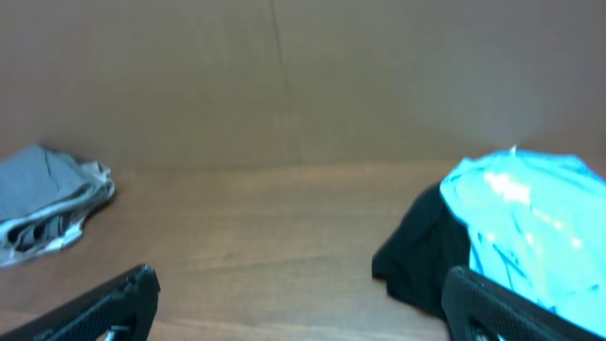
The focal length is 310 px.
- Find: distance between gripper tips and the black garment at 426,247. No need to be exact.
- 44 cm
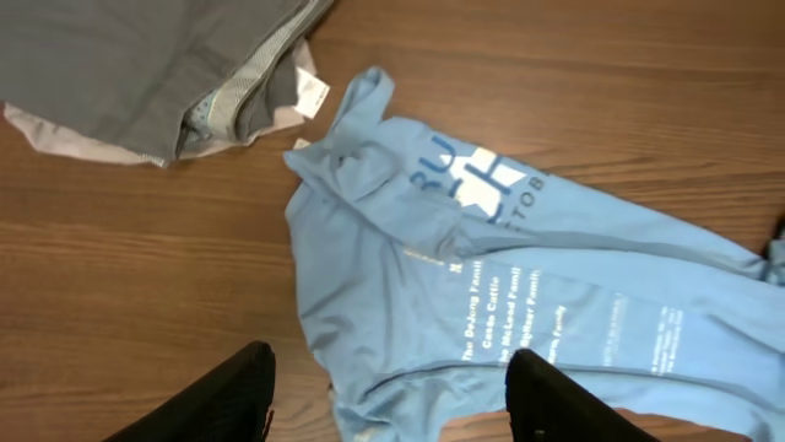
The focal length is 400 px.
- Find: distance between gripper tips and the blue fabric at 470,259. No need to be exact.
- 33 cm
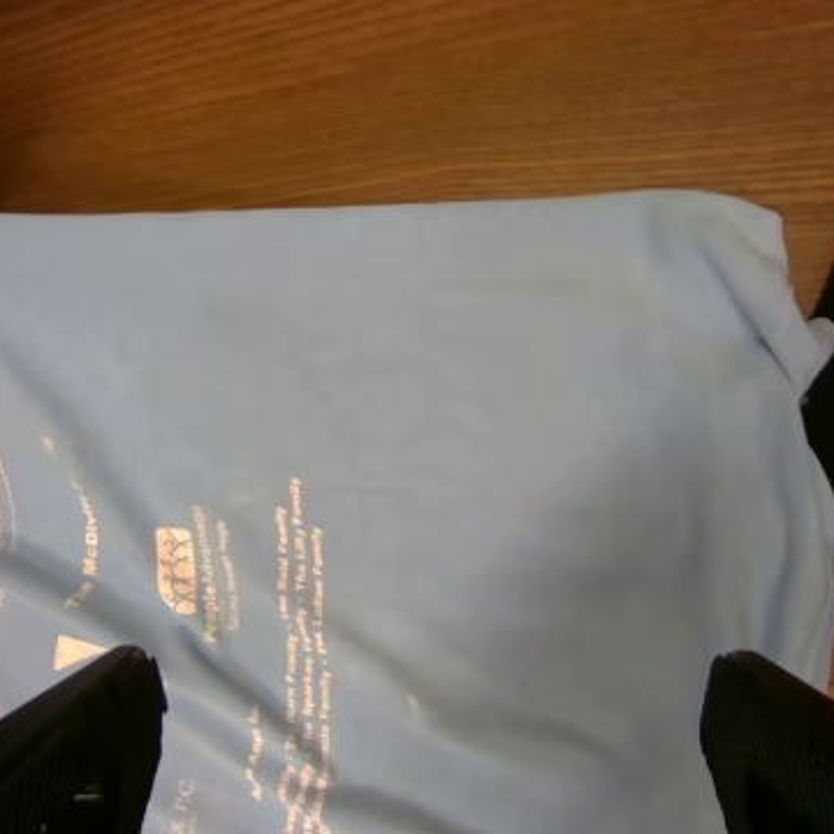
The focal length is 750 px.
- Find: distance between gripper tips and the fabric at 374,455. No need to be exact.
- 26 cm
